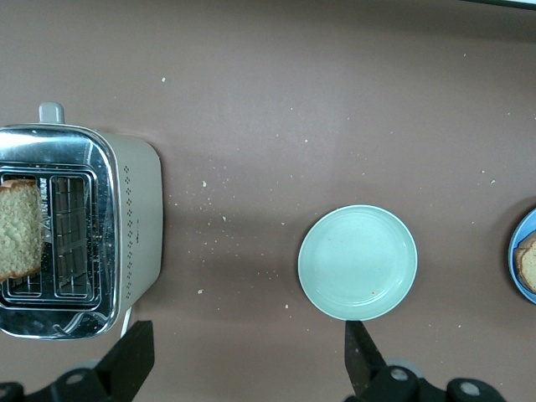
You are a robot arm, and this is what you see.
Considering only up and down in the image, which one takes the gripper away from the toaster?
down
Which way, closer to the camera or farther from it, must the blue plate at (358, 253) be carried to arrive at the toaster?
closer
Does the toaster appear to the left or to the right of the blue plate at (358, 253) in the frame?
left
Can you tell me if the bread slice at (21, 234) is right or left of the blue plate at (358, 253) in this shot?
left
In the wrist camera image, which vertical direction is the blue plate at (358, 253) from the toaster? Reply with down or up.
down
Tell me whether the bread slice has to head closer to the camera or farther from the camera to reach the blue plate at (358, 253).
farther
